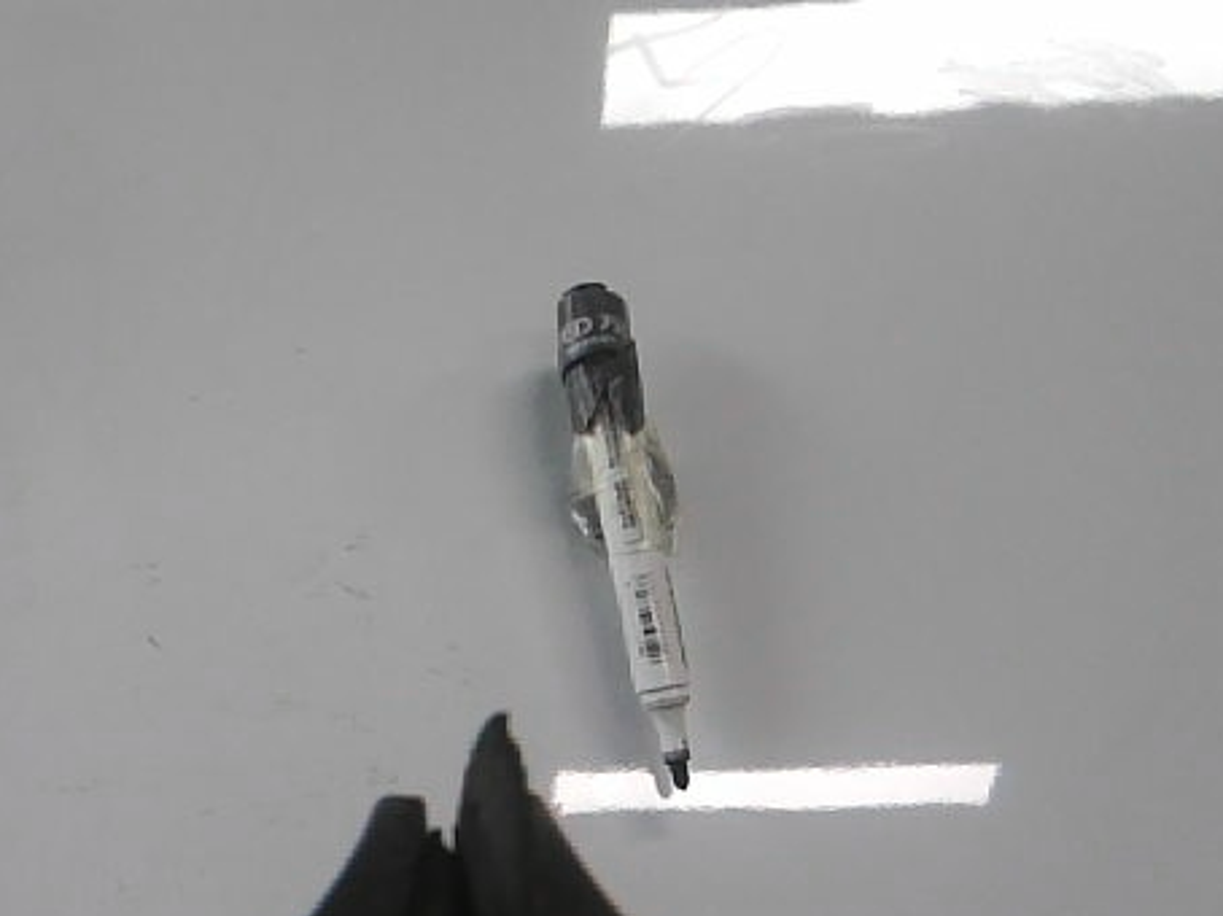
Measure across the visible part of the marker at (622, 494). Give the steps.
Actual size ~ 11.4 cm
Opposite edges: (602, 284), (644, 708)
Size in pixels = sqrt((644 - 602)**2 + (708 - 284)**2) = 426 px
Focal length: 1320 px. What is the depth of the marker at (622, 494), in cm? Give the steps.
Distance from the camera = focal length * actual size / size in pixels = 1320 * 11.4 / 426 = 35.3 cm
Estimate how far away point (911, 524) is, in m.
0.372
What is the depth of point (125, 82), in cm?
40.0
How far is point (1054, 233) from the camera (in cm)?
39.2
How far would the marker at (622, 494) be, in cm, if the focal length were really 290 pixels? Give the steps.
Distance from the camera = focal length * actual size / size in pixels = 290 * 11.4 / 426 = 7.8 cm
